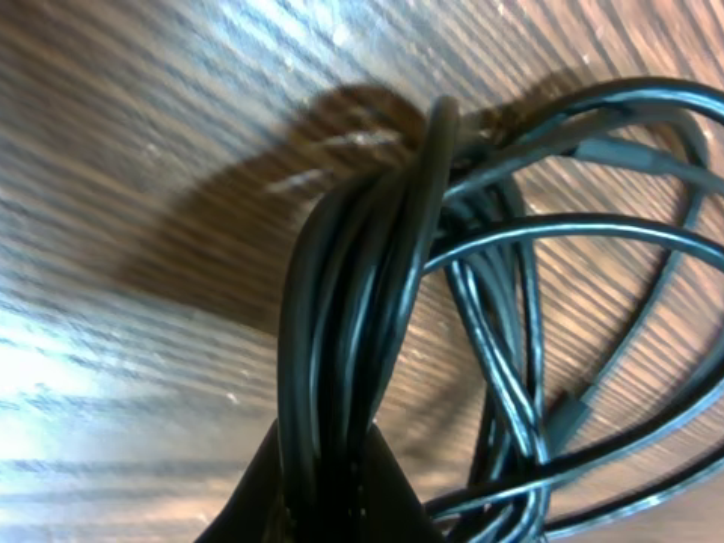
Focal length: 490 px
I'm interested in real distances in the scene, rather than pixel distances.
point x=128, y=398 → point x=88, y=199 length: 4.5 cm
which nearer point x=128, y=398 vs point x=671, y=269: point x=128, y=398
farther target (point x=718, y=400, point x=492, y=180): point x=718, y=400
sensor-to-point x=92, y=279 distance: 8.7 cm
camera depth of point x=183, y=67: 7.8 cm
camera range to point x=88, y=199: 8.1 cm
